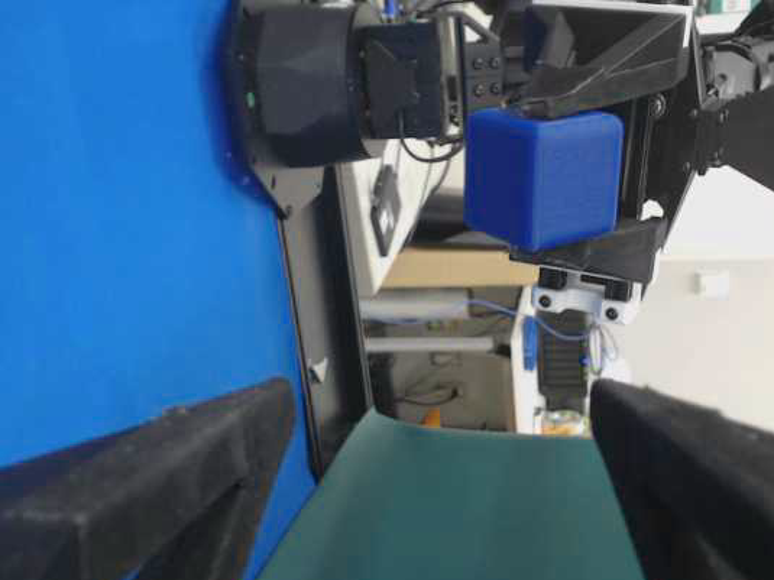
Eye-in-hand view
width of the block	52 mm.
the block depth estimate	301 mm.
